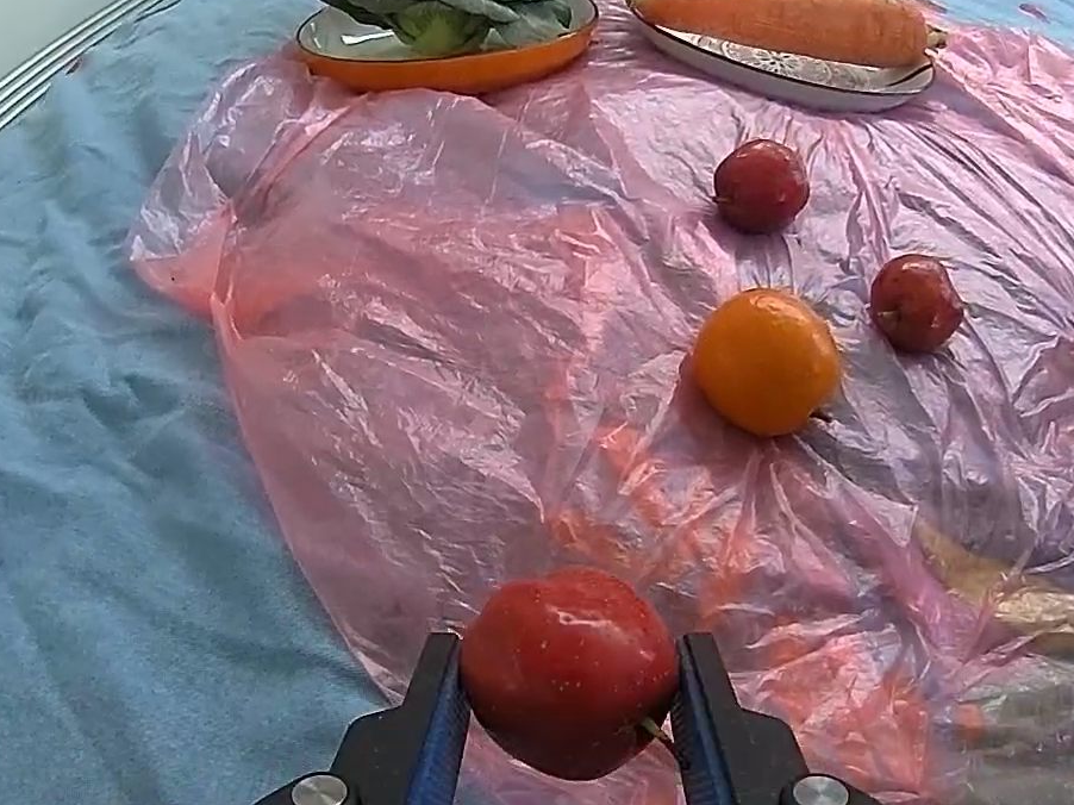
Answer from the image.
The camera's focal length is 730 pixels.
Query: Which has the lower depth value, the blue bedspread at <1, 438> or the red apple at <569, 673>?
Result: red apple
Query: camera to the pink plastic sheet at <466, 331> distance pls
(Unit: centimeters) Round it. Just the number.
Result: 20
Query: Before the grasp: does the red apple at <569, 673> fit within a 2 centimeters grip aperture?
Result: nope
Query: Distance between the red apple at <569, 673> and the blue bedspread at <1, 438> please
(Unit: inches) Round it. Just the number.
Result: 9
